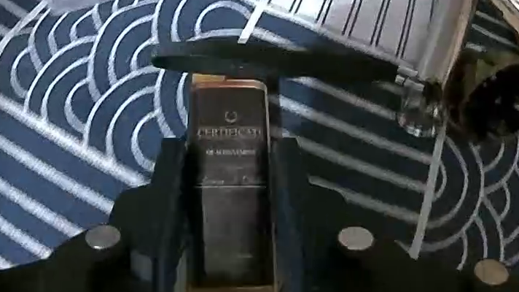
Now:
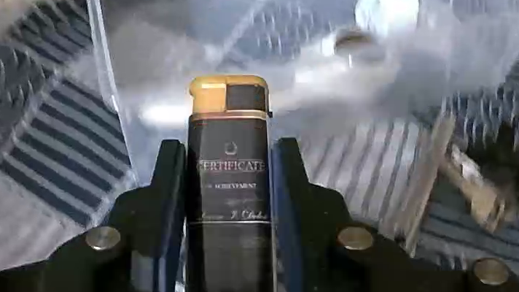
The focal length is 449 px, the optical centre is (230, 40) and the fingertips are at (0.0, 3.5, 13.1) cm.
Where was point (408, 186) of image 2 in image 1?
[433, 16]
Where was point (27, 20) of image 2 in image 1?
out of view
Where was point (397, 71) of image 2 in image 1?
out of view
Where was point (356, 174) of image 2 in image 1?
out of view
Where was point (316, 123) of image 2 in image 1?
out of view
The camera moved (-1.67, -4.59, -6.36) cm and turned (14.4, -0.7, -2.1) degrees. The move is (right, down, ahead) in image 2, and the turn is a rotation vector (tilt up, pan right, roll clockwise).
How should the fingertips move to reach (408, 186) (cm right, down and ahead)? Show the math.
Same point in image 1: (433, 16)
Lens distortion: too large to triangulate
Depth ≈ 22.1 cm
Right of the camera ≈ 9.7 cm
Down from the camera ≈ 7.9 cm
From the fingertips = (right, down, depth) - fingertips = (9.7, 7.9, 22.1) - (0.0, 3.5, 13.1) = (9.7, 4.4, 9.0) cm
Would the fingertips close on that exact spot? no
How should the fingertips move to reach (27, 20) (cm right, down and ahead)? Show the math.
Same point in image 1: out of view, so can't triangulate
Depth ≈ 28.7 cm
Right of the camera ≈ -14.0 cm
Down from the camera ≈ -1.3 cm
From the fingertips = (right, down, depth) - fingertips = (-14.0, -1.3, 28.7) - (0.0, 3.5, 13.1) = (-14.0, -4.8, 15.6) cm
Would the fingertips close on that exact spot? no
